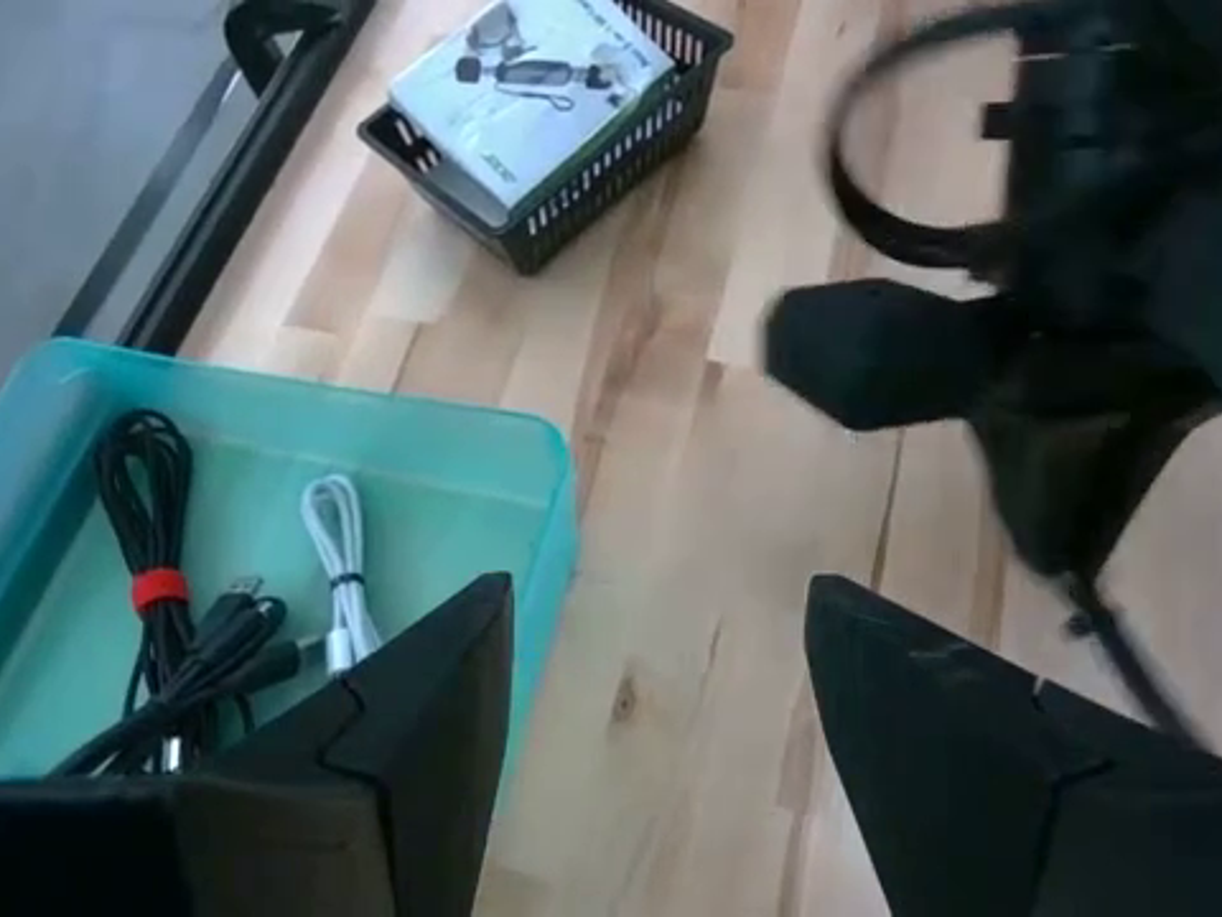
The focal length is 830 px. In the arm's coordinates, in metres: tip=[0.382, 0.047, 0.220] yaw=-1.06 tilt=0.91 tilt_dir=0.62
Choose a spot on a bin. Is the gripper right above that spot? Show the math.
Bin: at (21, 485)
Going straight down, the gripper lands at: (706, 837)
Error right in the picture ≈ -0.282 m
Error up in the picture ≈ 0.140 m
Picture right, in the arm's axes = (cos(yaw), sin(yaw)) = (cos(-1.06), sin(-1.06)) = (0.489, -0.872)
Picture up, in the arm's axes = (-sin(yaw), cos(yaw)) = (0.872, 0.489)
Move = error right × picture right + error up × picture up = -0.282 × (0.489, -0.872) + 0.140 × (0.872, 0.489) = (-0.016, 0.314) m
Target = tip + move = (0.382, 0.047) + (-0.016, 0.314) = (0.366, 0.361) m
Length of the move = √((-0.016)² + 0.314²) = 0.314 m
Lined up (within 0.02 m)? 0.314 ≥ 0.02, so no
